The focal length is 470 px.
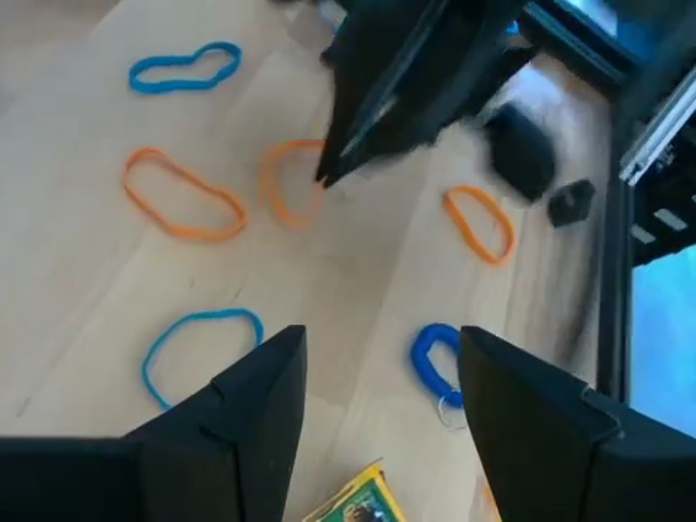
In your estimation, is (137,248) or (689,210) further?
(689,210)

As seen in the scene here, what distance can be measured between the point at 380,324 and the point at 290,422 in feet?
0.690

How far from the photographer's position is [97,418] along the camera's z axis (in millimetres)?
209

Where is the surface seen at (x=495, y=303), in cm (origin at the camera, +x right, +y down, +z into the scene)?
(10.6, 3.1, 34.2)

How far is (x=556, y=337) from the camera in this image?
0.357 metres

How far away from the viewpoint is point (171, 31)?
305 mm

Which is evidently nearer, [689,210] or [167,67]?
[167,67]

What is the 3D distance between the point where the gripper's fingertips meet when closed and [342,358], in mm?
168

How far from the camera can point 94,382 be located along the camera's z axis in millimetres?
214

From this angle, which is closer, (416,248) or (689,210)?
(416,248)

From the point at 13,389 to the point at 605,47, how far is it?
2.026ft

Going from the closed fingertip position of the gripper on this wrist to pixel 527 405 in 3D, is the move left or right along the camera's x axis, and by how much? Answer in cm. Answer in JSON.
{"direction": "right", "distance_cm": 2.1}

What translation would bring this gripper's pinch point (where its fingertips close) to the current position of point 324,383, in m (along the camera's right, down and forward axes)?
(-0.021, 0.049, 0.153)

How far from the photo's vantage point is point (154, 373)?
226 millimetres

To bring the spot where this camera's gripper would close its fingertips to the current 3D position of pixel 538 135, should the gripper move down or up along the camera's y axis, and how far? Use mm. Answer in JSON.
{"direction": "up", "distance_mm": 80}

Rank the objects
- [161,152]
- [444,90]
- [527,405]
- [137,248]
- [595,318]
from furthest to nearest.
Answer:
[595,318] > [161,152] > [137,248] > [444,90] > [527,405]

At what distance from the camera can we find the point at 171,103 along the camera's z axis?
285 mm

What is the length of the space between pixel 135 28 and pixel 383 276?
0.224 meters

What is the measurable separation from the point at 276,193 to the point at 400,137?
92mm

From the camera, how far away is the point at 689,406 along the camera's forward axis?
1.707m

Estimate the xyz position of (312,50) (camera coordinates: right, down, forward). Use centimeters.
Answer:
(-2.7, -16.0, 35.5)

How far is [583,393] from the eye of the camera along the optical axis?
73mm

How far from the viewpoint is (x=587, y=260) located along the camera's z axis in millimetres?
409

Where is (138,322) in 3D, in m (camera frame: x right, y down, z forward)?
(-0.105, 0.031, 0.232)

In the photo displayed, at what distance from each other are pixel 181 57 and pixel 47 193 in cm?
12.3

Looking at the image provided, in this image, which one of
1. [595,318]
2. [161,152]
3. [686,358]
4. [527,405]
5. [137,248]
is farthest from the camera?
[686,358]
